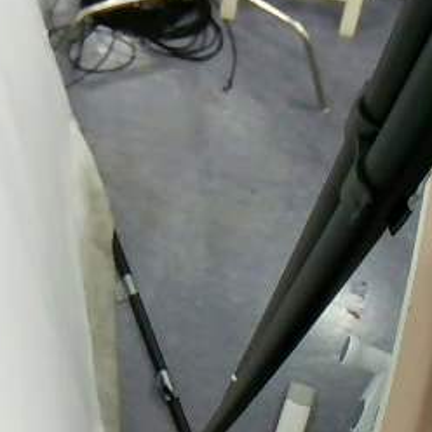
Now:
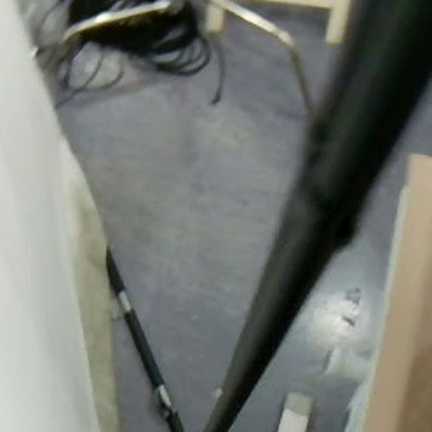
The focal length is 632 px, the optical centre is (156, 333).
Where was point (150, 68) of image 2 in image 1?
[162, 53]
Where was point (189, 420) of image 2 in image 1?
[190, 406]
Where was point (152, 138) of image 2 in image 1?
[162, 122]
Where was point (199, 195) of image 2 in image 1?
[207, 182]
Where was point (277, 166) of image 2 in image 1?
[287, 155]
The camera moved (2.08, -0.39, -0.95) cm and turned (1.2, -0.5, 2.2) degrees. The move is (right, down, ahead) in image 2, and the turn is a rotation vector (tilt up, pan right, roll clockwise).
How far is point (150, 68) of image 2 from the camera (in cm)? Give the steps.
Same point in image 1: (162, 53)
Lens distortion: too large to triangulate
Depth by eye ≈ 167.2 cm
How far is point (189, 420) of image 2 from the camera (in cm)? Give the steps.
Same point in image 1: (190, 406)
Lens distortion: small
Corrected for the turn = (190, 406) rotated by (-1.2, 0.5, -2.2) degrees = (199, 418)
Disparity in x = 199 - 189 = 10 px
Pixels from centre = 199 - 156 = 43 px
Depth = (focal length × move right - pixels from centre × move ahead) / disparity = (632 × 2.08 - 43 × (-0.95)) / 10 = (1314.56 - (-40.85)) / 10 = 1355.41 / 10 = 135.5 cm
